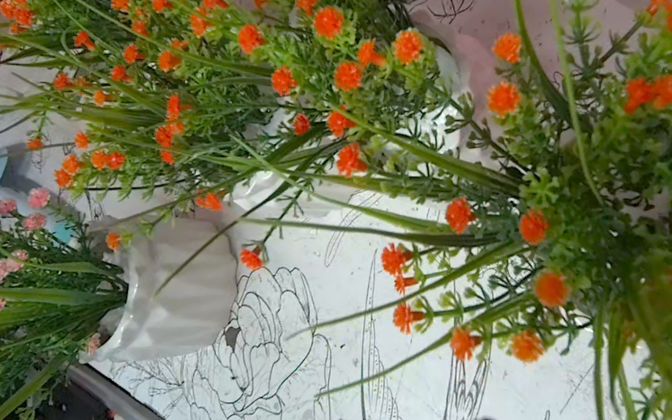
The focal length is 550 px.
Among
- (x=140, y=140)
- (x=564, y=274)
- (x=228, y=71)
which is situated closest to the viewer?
(x=564, y=274)

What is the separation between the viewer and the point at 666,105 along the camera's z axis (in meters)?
0.12

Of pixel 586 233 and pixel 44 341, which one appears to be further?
pixel 44 341

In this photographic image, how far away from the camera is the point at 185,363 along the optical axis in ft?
1.44

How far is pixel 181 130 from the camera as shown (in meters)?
0.25

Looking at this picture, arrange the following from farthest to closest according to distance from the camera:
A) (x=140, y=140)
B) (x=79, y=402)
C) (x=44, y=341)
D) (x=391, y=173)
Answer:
(x=79, y=402) → (x=44, y=341) → (x=140, y=140) → (x=391, y=173)

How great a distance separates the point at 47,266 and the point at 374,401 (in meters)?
0.19

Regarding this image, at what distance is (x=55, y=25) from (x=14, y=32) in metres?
0.05

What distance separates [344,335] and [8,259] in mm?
184

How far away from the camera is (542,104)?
14.5 centimetres

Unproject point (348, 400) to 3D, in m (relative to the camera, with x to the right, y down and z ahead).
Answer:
(0.010, 0.107, 0.353)

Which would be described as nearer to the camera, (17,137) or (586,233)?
(586,233)

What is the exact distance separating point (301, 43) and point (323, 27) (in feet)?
0.09

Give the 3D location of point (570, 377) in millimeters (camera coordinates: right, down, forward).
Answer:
(121, 79, 276)

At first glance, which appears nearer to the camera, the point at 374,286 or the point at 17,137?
the point at 374,286

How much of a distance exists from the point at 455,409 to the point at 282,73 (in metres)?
0.21

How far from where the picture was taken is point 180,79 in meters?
0.25

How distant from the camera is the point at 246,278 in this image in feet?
1.36

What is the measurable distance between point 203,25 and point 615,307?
171 millimetres

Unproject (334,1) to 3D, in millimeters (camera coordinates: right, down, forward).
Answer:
(0, -73, 199)

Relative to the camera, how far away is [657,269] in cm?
12.2

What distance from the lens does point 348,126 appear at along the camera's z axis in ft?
0.54

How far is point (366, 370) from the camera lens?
347mm
